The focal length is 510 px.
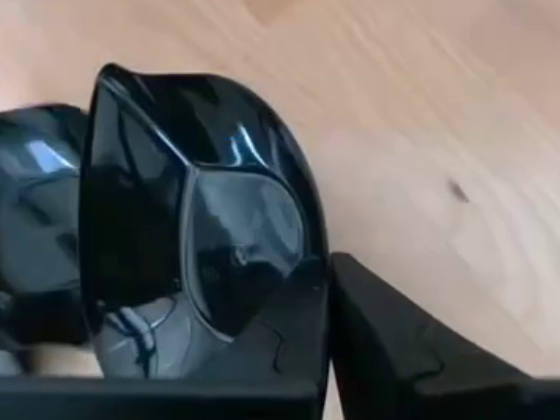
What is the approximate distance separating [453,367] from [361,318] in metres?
0.019

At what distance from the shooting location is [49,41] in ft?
0.728

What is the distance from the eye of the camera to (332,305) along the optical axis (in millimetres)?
89

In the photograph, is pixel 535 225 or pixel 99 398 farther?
pixel 535 225

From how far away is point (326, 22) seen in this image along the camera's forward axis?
0.603ft

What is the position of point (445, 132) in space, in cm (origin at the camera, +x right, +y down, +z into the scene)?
(5.4, -2.5, 16.7)

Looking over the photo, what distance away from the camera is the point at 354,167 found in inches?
6.88

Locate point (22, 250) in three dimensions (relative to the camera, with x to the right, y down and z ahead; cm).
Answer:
(-9.9, 1.6, 19.5)

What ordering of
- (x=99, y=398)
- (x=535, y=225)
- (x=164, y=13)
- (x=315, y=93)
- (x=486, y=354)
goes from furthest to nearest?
(x=164, y=13) > (x=315, y=93) > (x=535, y=225) > (x=486, y=354) > (x=99, y=398)

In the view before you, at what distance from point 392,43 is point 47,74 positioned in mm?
148

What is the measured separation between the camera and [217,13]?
0.198 m

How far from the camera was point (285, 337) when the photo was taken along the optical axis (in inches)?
2.72

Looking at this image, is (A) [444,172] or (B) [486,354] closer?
(B) [486,354]

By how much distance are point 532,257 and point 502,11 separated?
0.264 ft

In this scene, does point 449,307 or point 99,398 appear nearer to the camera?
point 99,398

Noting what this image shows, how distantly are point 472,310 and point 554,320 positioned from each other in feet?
0.074

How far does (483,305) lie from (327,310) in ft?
0.312

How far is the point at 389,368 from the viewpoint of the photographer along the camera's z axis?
6.5 centimetres

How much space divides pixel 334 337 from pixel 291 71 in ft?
0.393

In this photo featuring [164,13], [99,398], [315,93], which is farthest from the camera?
[164,13]

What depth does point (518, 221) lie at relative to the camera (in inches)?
6.24

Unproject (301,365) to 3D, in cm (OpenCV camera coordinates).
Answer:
(0.3, 1.9, 6.2)

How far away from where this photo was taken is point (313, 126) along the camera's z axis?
181mm
